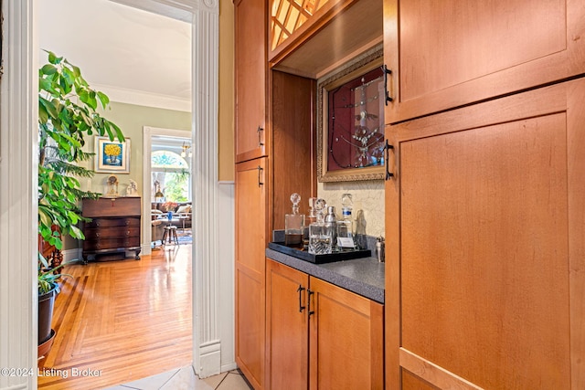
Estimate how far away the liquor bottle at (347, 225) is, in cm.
163.0
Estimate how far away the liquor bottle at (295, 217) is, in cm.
169.2
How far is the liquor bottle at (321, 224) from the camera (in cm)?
145.3
